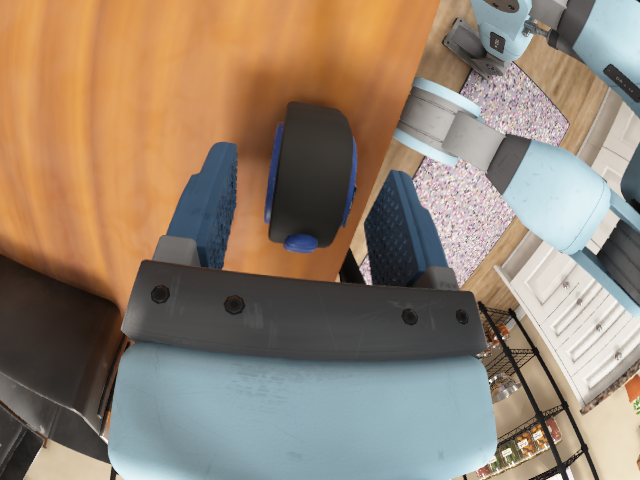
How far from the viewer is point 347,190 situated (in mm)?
121

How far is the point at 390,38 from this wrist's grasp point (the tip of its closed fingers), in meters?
0.104

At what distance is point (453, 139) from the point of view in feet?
1.311

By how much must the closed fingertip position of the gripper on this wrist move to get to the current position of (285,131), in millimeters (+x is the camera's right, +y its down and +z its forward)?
(-9, -22, -14)

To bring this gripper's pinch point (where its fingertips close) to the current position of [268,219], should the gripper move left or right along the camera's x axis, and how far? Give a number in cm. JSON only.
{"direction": "left", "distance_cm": 1.9}

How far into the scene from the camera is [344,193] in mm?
121

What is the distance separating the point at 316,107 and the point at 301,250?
76 mm

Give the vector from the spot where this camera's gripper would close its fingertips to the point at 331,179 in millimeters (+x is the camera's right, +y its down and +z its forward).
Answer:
(10, -1, -11)

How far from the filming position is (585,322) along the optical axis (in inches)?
30.33

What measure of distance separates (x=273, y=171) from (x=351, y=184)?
0.034 metres

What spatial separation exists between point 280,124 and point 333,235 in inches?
2.29

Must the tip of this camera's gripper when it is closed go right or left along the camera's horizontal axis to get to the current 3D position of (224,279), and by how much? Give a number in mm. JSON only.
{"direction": "left", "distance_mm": 17}

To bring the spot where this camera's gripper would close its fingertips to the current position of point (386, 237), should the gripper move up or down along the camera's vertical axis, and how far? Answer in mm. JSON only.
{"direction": "down", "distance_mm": 23}

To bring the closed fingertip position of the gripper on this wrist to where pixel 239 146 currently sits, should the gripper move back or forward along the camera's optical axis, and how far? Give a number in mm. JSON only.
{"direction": "forward", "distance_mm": 38}

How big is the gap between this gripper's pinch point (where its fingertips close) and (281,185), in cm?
1.7

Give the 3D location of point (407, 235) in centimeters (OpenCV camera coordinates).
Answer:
(3.1, -0.2, 10.0)

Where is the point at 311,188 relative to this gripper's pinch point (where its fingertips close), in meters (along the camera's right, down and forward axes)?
(0.002, 0.003, -0.011)

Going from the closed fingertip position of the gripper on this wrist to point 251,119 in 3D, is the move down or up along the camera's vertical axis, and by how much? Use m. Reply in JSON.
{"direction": "up", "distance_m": 0.048}

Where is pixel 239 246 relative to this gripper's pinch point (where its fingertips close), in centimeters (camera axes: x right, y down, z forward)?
(-5.5, 2.9, 8.1)

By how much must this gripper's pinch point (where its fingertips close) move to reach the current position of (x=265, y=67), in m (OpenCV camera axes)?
(-0.026, -0.074, 0.012)
